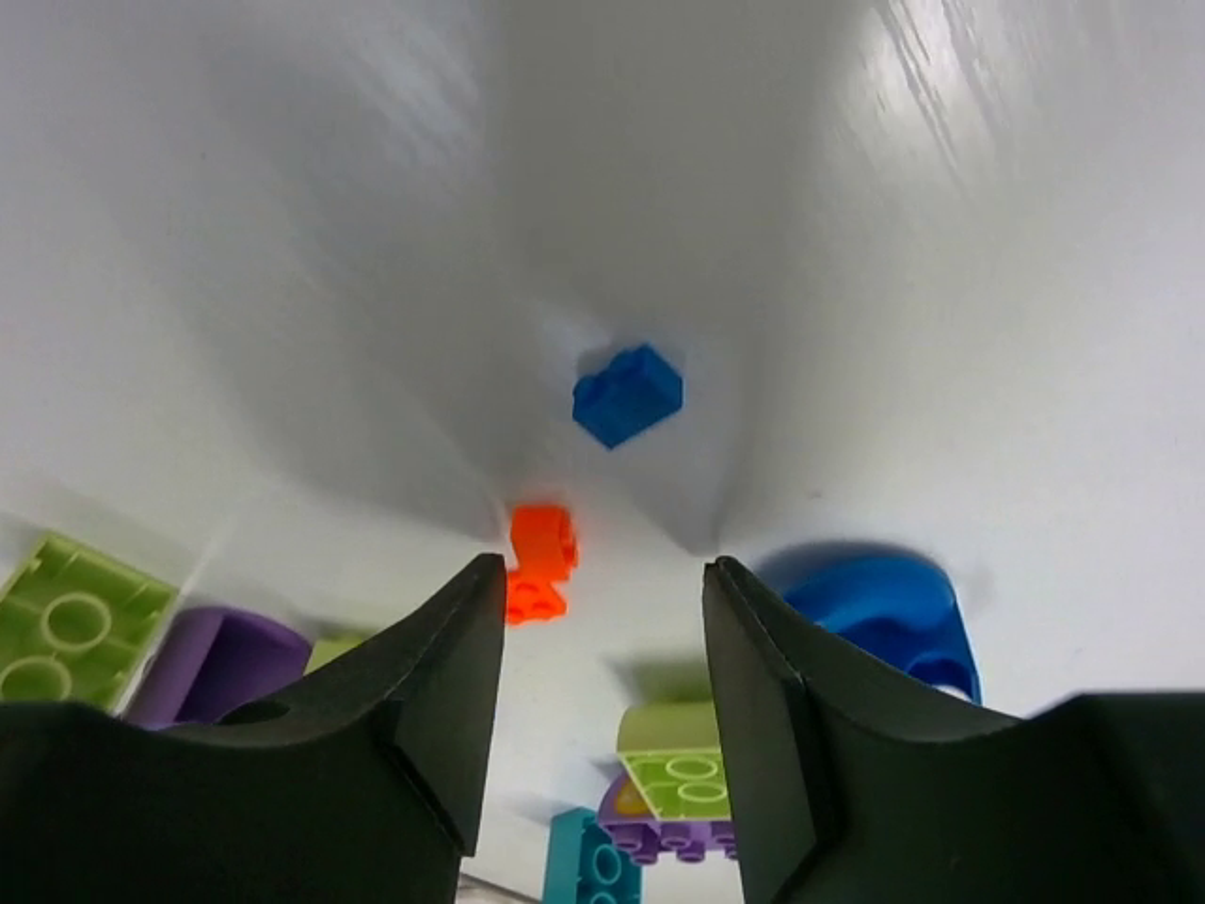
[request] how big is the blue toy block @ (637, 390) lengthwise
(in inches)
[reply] I'd guess 0.7in.
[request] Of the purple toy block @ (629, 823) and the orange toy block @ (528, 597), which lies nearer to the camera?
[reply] That would be the orange toy block.
